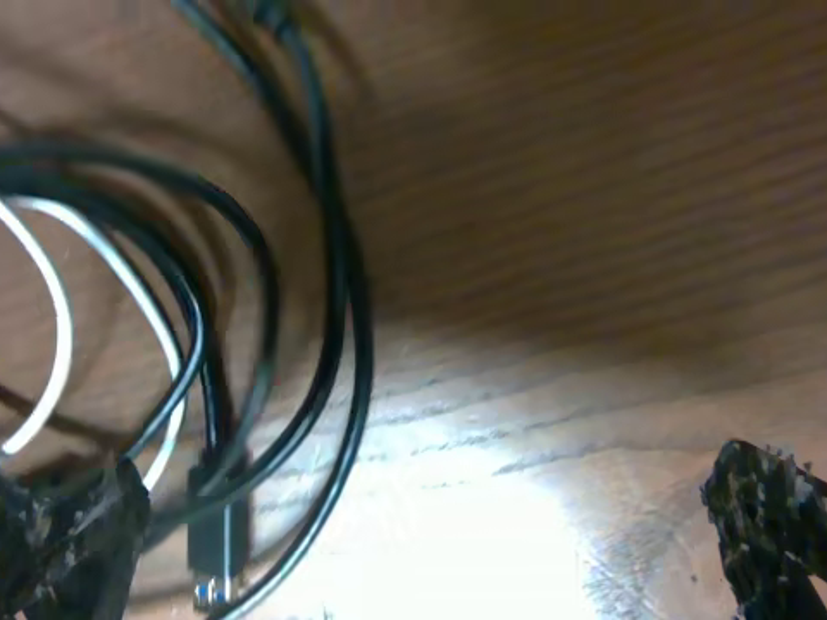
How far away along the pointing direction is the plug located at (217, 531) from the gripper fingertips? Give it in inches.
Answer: 1.6 inches
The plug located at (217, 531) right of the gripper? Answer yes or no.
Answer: no
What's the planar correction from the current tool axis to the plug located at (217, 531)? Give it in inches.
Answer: left by 2.1 inches / down by 1.9 inches
